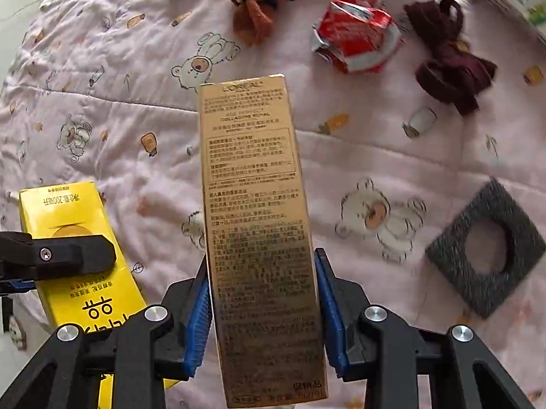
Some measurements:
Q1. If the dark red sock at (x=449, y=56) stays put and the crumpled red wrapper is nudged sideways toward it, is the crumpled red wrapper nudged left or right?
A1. Right

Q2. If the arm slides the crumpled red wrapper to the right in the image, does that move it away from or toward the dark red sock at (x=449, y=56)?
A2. Toward

